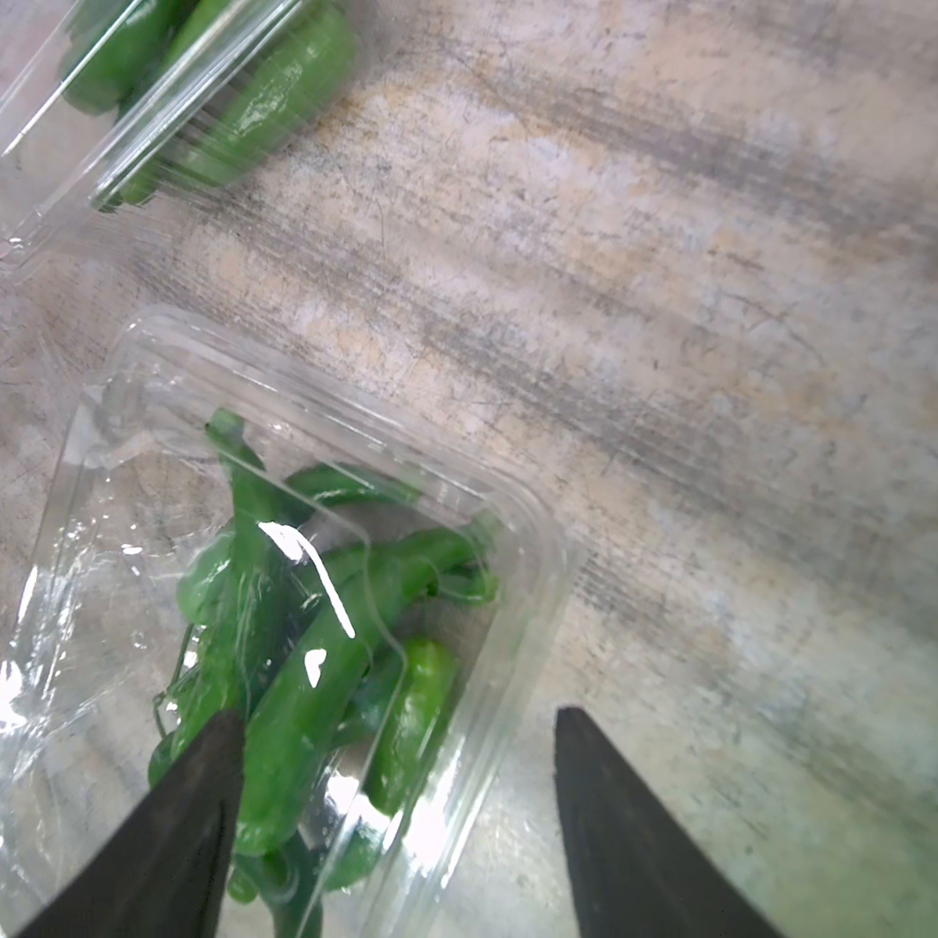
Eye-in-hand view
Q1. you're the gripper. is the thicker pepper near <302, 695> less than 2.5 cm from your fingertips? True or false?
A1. false

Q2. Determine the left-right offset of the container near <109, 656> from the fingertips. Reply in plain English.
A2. Just about 12.4 cm to the left.

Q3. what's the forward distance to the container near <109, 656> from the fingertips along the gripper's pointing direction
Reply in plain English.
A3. About 10.0 cm.

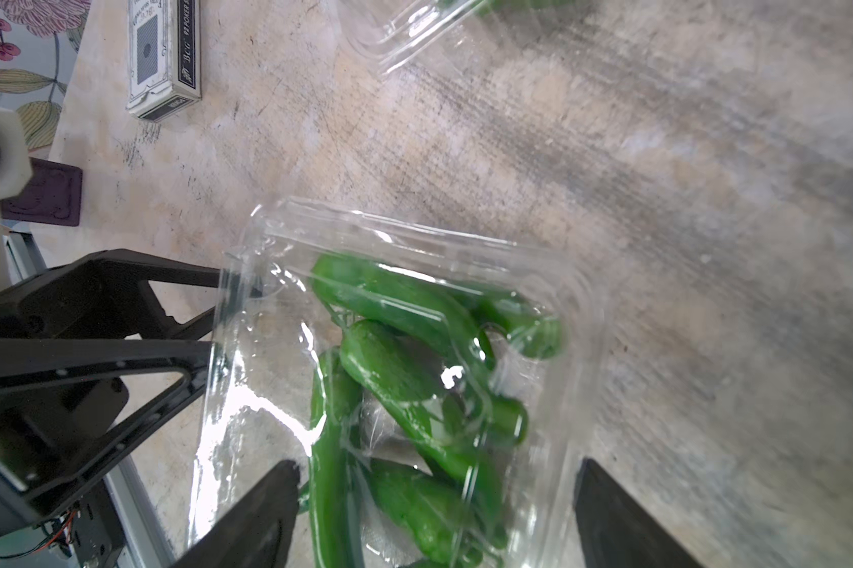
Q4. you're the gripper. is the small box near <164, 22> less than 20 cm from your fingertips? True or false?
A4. false

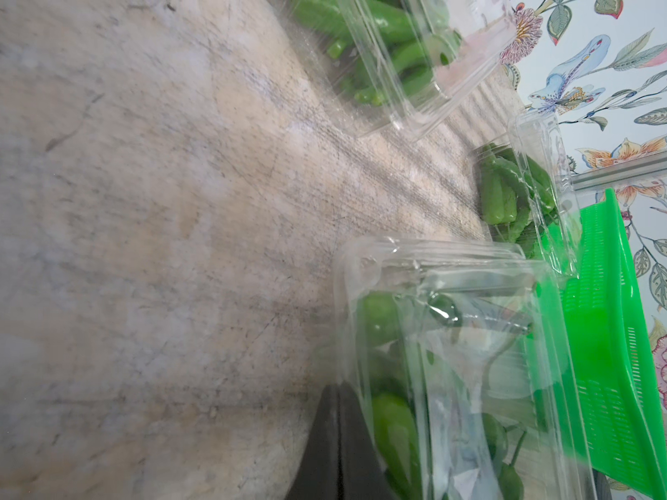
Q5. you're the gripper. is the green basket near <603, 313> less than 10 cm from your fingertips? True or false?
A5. false

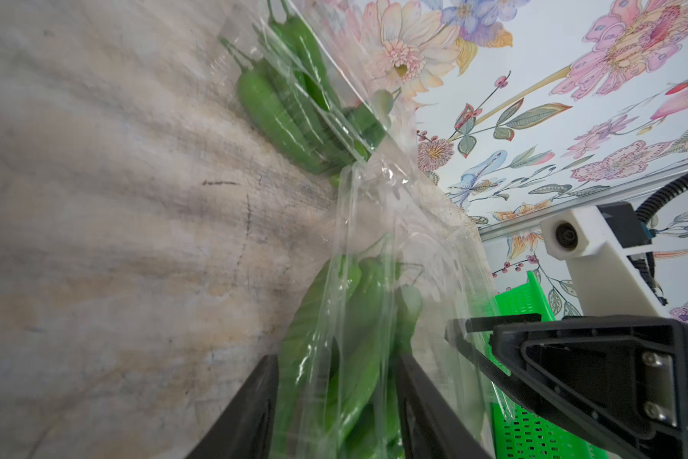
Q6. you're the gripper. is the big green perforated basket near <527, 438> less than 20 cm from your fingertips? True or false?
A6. false

